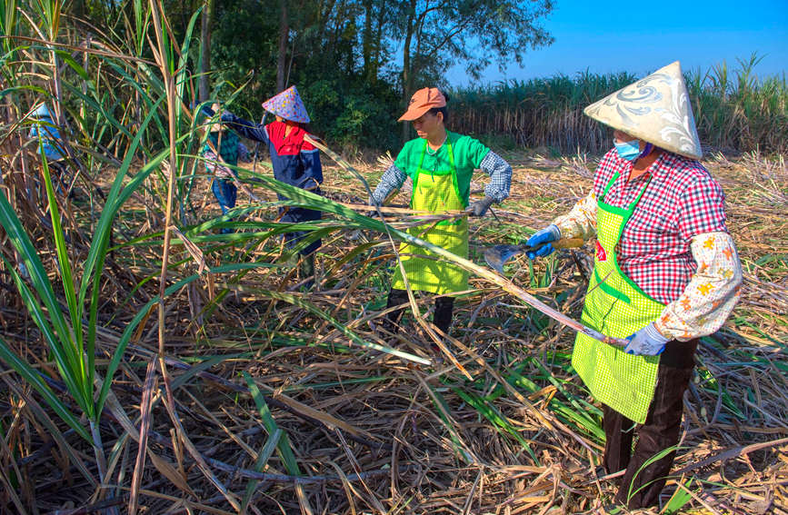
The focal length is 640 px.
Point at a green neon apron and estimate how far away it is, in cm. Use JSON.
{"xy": [615, 321], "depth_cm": 243.9}
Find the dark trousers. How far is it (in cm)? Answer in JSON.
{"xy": [651, 430], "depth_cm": 245.3}
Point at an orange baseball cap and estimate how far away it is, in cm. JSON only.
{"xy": [423, 103], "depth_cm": 337.4}
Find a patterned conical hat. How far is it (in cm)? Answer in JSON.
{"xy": [653, 112], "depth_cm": 221.5}
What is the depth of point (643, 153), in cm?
227.3
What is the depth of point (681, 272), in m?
2.26
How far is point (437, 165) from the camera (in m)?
3.49
